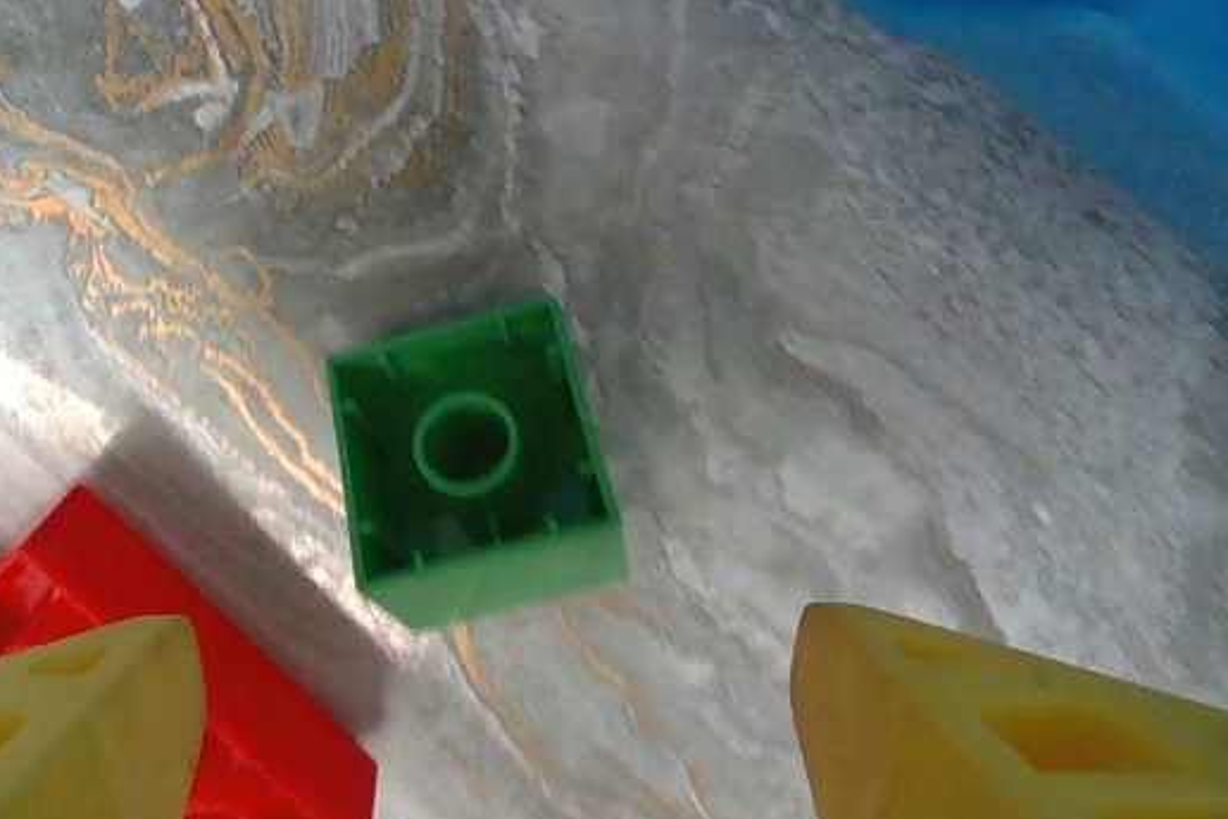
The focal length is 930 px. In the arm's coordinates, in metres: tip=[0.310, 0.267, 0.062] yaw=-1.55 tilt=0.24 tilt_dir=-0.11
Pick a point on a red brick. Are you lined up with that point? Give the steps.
Red brick: at (270, 736)
Where the gripper would land: (493, 571)
Offset right in the image: about -0.031 m
Offset up in the image: about -0.030 m
Image right, in the arm's axes = (cos(yaw), sin(yaw)) = (cos(-1.55), sin(-1.55)) = (0.021, -1.000)
Image up, in the arm's axes = (-sin(yaw), cos(yaw)) = (1.000, 0.021)
Move = offset right * image right + offset up * image up = -0.031 * (0.021, -1.000) + (-0.030) * (1.000, 0.021) = (-0.031, 0.030) m
Target = tip + move = (0.310, 0.267) + (-0.031, 0.030) = (0.279, 0.297) m
Length of the move = sqrt((-0.031)^2 + 0.030^2) = 0.043 m
Lined up (within 0.02 m)? 0.043 >= 0.02, so no
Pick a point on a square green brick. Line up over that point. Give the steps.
Square green brick: at (474, 494)
Where the gripper would land: (493, 571)
Offset right in the image: about -0.002 m
Offset up in the image: about 0.007 m
Image right, in the arm's axes = (cos(yaw), sin(yaw)) = (cos(-1.55), sin(-1.55)) = (0.021, -1.000)
Image up, in the arm's axes = (-sin(yaw), cos(yaw)) = (1.000, 0.021)
Move = offset right * image right + offset up * image up = -0.002 * (0.021, -1.000) + 0.007 * (1.000, 0.021) = (0.007, 0.002) m
Target = tip + move = (0.310, 0.267) + (0.007, 0.002) = (0.317, 0.269) m
Length of the move = sqrt(0.007^2 + 0.002^2) = 0.007 m
Lined up to begin with (within 0.02 m)? 0.007 < 0.02, so yes
